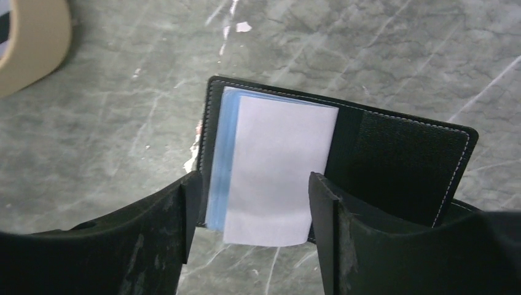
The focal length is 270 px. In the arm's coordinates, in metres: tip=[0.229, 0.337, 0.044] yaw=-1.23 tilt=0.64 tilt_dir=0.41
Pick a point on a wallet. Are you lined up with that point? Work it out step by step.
Wallet: at (281, 133)
Where the gripper would land if it went straight down: (258, 167)
Error right in the image ≈ 0.014 m
Error up in the image ≈ 0.022 m
Image right, in the arm's axes = (cos(yaw), sin(yaw)) = (cos(-1.23), sin(-1.23)) = (0.334, -0.942)
Image up, in the arm's axes = (-sin(yaw), cos(yaw)) = (0.942, 0.334)
Move = error right * image right + error up * image up = 0.014 * (0.334, -0.942) + 0.022 * (0.942, 0.334) = (0.025, -0.006) m
Goal = tip + move = (0.229, 0.337) + (0.025, -0.006) = (0.254, 0.331) m
Distance to move = sqrt(0.025^2 + (-0.006)^2) = 0.026 m
Lined up (within 0.02 m)? 0.026 >= 0.02, so no
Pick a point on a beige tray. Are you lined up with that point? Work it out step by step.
Beige tray: at (40, 33)
Where the gripper would land if it went straight down: (258, 167)
Error right in the image ≈ -0.112 m
Error up in the image ≈ 0.078 m
Image right, in the arm's axes = (cos(yaw), sin(yaw)) = (cos(-1.23), sin(-1.23)) = (0.334, -0.942)
Image up, in the arm's axes = (-sin(yaw), cos(yaw)) = (0.942, 0.334)
Move = error right * image right + error up * image up = -0.112 * (0.334, -0.942) + 0.078 * (0.942, 0.334) = (0.036, 0.132) m
Goal = tip + move = (0.229, 0.337) + (0.036, 0.132) = (0.265, 0.469) m
Distance to move = sqrt(0.036^2 + 0.132^2) = 0.137 m
Lined up (within 0.02 m)? 0.137 >= 0.02, so no
